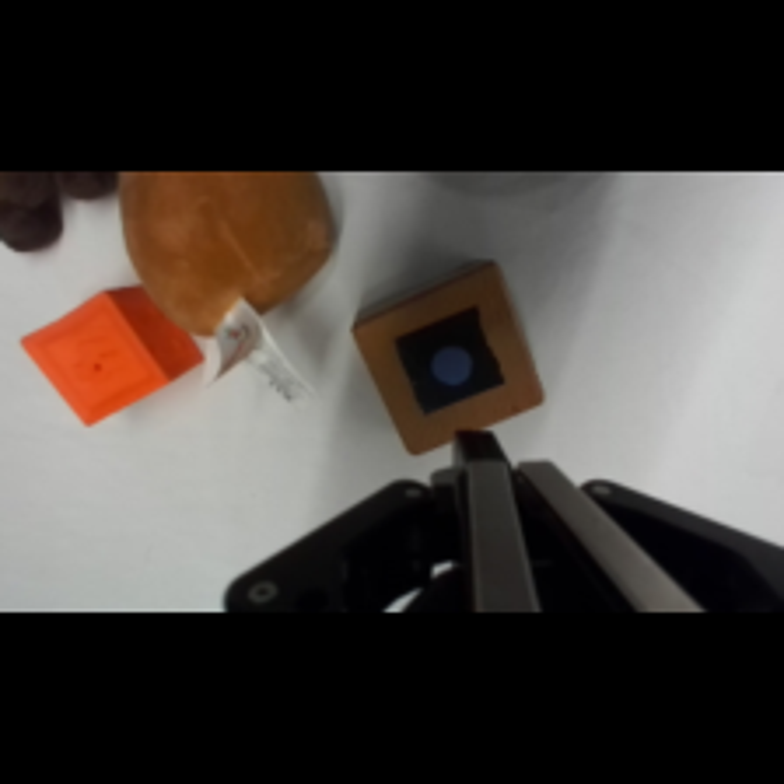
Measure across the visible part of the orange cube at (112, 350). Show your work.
Actual span ≈ 5.6 cm
Edge pixels: (84, 302), (140, 398)
Span in pixels = √((140 − 84)² + (398 − 302)²) = 111 px
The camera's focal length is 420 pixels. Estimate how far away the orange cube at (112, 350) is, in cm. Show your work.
Depth = focal length × actual span / span in pixels = 420 × 5.6 / 111 = 21.2 cm
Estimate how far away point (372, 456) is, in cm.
30.3
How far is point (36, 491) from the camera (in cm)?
30.5
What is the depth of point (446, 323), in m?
0.236
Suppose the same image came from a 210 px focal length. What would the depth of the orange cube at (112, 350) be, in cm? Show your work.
Depth = focal length × actual span / span in pixels = 210 × 5.6 / 111 = 10.6 cm
